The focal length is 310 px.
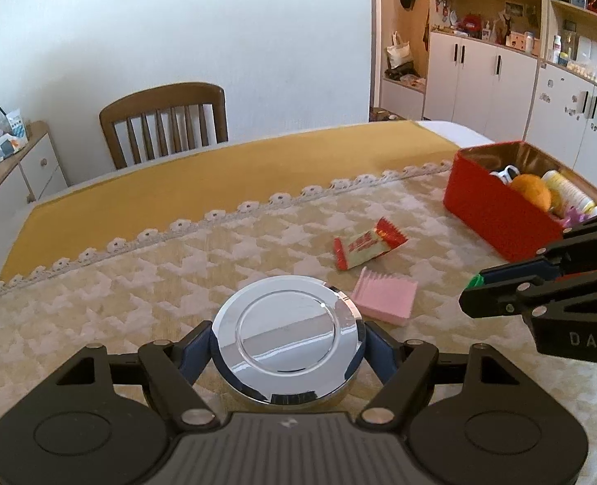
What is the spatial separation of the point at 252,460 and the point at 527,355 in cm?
21.7

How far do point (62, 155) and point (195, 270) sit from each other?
1.009m

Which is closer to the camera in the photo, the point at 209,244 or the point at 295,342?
the point at 295,342

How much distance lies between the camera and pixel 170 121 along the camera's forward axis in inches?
35.69

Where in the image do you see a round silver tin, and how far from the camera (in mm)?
[287, 343], 130 mm

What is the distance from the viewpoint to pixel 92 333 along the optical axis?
0.188 metres

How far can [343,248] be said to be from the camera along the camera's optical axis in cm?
25.1

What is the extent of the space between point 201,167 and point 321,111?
945 millimetres

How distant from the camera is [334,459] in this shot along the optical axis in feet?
0.146

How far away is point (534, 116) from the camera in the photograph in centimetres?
139.6

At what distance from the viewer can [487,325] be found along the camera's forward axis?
189 millimetres

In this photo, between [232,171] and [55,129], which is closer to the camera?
[232,171]

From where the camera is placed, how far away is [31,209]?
338 mm

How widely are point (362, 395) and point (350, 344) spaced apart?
0.055m

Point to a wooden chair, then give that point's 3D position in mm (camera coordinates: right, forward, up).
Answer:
(164, 123), at (-454, 925, 412)

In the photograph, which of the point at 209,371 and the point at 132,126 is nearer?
the point at 209,371

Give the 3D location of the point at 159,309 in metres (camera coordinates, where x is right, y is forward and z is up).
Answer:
(-0.103, 0.208, -0.050)

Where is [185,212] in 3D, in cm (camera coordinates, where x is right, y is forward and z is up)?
(-11.7, 30.2, 3.1)

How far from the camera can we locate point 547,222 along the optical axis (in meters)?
0.189
